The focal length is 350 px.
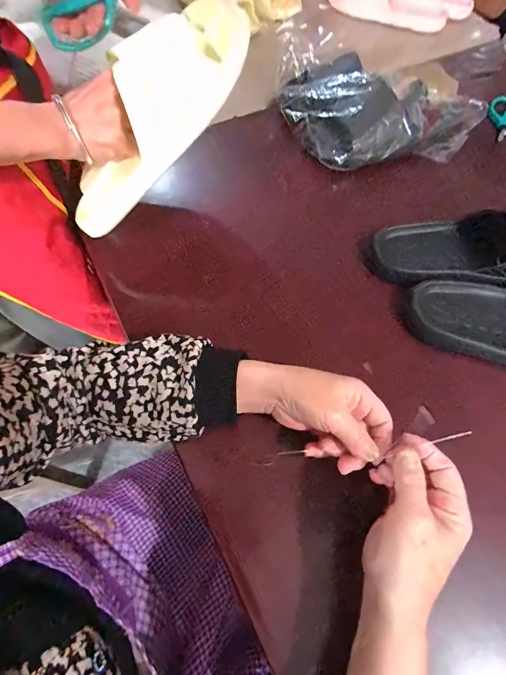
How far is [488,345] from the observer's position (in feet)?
1.324

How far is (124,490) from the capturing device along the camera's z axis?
540mm

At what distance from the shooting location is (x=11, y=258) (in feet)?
1.467

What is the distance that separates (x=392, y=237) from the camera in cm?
47.1

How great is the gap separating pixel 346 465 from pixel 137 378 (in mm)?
208

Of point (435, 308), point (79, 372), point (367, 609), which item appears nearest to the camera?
point (367, 609)

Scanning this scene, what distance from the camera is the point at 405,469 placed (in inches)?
11.05

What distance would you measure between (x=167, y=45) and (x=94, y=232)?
19.8 centimetres

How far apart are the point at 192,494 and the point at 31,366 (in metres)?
0.362

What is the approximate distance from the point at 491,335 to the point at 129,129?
1.502 feet

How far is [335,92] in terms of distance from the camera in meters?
0.546

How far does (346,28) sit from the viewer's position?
2.445 ft

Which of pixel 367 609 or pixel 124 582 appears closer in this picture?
pixel 367 609

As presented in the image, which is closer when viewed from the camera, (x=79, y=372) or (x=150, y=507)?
(x=79, y=372)

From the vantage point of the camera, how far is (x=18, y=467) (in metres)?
0.268

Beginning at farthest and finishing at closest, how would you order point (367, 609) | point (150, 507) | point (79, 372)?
point (150, 507) > point (79, 372) > point (367, 609)

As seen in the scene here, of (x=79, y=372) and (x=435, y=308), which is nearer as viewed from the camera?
(x=79, y=372)

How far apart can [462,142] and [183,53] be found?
49.3 centimetres

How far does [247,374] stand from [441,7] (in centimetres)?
94.2

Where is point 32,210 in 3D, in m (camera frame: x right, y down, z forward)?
(-0.267, -0.153, 0.419)

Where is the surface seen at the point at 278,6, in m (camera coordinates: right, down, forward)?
(0.056, -0.722, 0.754)

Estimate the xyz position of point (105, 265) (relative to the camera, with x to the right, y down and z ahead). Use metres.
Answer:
(-0.214, -0.105, 0.503)

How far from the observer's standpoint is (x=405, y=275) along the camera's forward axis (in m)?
0.452
